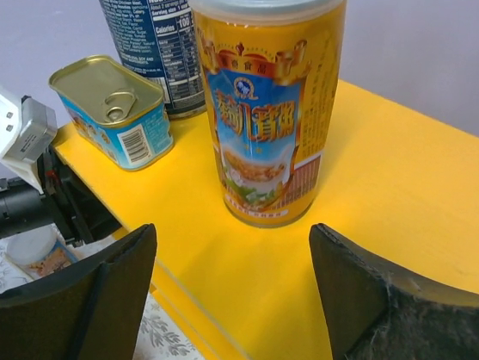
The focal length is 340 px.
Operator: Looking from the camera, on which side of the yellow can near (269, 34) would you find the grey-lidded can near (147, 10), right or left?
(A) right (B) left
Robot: B
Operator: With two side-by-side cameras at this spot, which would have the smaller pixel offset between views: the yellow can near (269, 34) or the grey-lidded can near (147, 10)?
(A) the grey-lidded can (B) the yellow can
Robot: A
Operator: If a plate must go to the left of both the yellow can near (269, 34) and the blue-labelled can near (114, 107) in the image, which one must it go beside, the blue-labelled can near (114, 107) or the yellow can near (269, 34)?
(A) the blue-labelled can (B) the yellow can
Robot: A
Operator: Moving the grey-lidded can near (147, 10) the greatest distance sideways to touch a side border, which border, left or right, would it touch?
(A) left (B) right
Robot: B
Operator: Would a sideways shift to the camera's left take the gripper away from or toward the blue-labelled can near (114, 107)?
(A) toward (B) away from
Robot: A
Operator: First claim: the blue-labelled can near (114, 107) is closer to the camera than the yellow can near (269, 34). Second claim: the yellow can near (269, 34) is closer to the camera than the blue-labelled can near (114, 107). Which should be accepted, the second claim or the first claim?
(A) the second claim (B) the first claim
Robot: A
